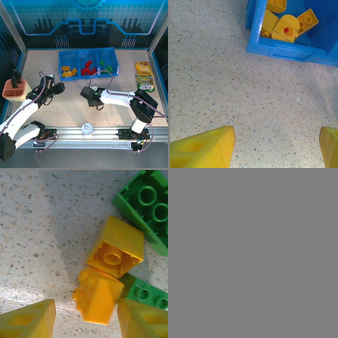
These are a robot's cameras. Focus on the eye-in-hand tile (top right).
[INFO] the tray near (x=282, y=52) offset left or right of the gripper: 0.8 centimeters right.
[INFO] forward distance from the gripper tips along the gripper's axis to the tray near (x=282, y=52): 16.1 centimeters.
